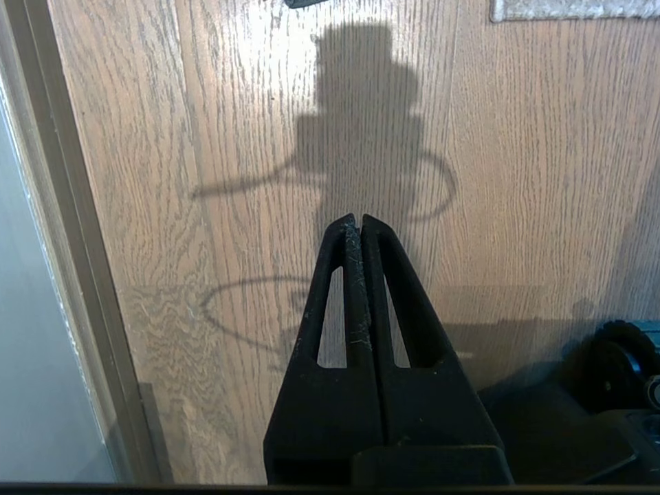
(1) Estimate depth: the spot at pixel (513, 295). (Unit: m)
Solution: The spot at pixel (513, 295) lies at roughly 0.523 metres from the camera.
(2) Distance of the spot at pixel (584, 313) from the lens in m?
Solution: The camera is separated from the spot at pixel (584, 313) by 0.532 metres.
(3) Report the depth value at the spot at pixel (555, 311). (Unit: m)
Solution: The distance between the lens and the spot at pixel (555, 311) is 0.531 metres.
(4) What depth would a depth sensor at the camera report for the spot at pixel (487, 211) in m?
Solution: The depth of the spot at pixel (487, 211) is 0.482 metres.
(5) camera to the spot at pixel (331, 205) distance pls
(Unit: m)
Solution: The spot at pixel (331, 205) lies at roughly 0.480 metres from the camera.
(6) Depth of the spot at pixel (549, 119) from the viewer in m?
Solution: The estimated depth of the spot at pixel (549, 119) from the camera is 0.443 metres.
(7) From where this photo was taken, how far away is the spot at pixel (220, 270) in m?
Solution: Measured from the camera, the spot at pixel (220, 270) is 0.511 metres away.
